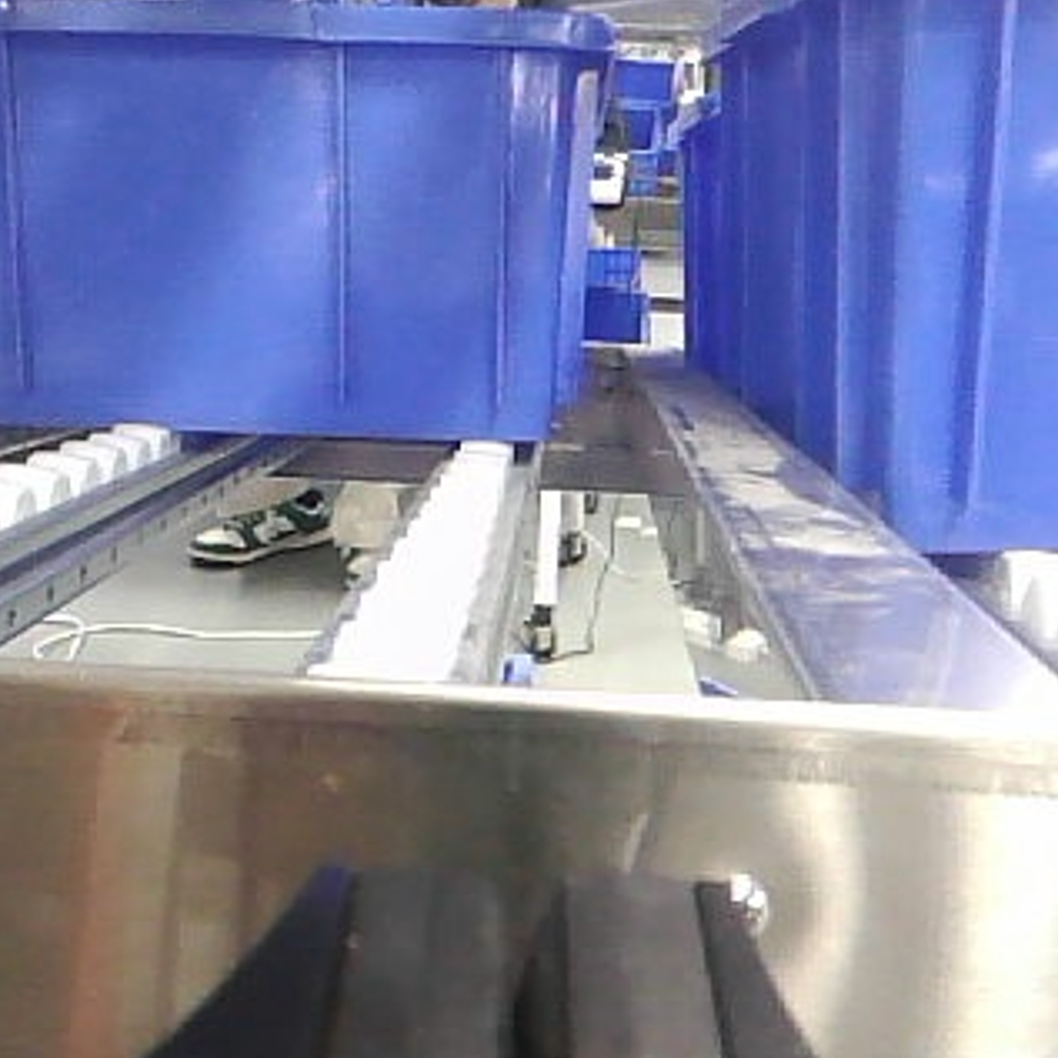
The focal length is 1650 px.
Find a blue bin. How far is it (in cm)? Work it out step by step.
Pixel: (195, 215)
Edge pixels: (162, 422), (179, 2)
Span in the image = sqrt((179 - 162)^2 + (422 - 2)^2) = 420 px
Actual span ≈ 17.1 cm
Distance from the camera = focal length * actual span / span in the image = 1650 * 17.1 / 420 = 67.2 cm
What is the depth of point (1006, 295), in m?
0.448
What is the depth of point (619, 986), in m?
0.097
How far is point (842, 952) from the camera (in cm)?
21.2
